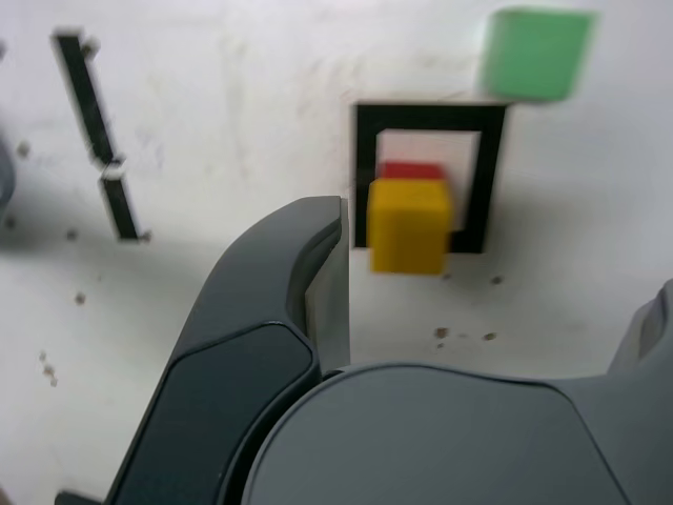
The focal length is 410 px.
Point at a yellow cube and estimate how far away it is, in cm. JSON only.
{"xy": [410, 210], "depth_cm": 21.2}
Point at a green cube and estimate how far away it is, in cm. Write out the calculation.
Position in the image: (536, 49)
Edges: (486, 49), (581, 57)
Apparent size = sqrt((581 - 486)^2 + (57 - 49)^2) = 95 px
Actual size ≈ 4.7 cm
Depth = focal length * actual size / apparent size = 410 * 4.7 / 95 = 20.3 cm
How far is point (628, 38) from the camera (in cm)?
22.3
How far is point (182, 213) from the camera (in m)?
0.311
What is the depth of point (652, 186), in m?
0.262
